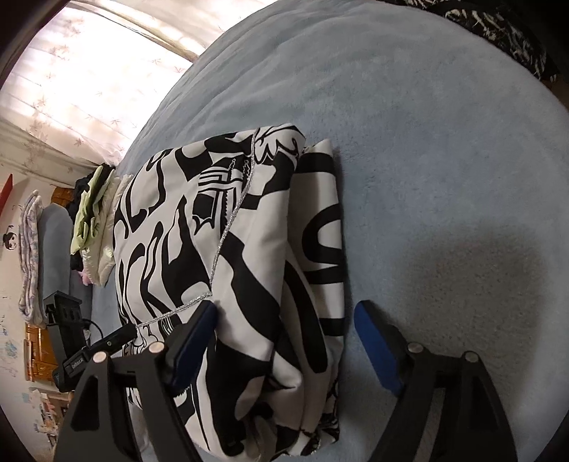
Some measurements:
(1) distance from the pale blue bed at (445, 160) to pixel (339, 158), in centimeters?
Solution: 7.3
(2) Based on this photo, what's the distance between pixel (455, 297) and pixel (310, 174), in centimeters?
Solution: 10.7
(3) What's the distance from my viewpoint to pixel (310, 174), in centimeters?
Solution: 12.7
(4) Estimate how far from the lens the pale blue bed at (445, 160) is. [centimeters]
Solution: 9.6
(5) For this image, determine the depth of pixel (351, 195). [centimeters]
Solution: 12.7
